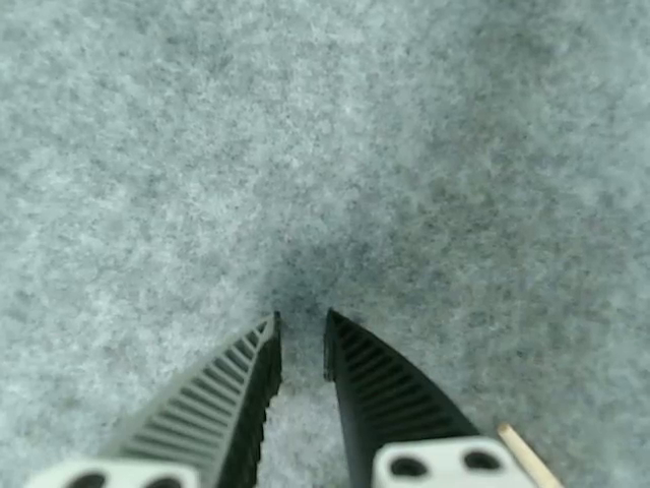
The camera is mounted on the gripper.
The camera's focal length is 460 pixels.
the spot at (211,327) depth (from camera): 11.9 centimetres
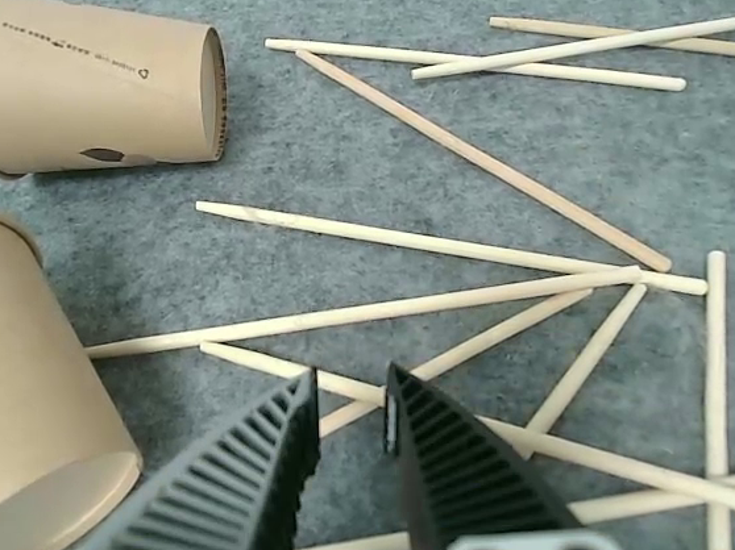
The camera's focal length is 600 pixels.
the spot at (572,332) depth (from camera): 19.5 centimetres
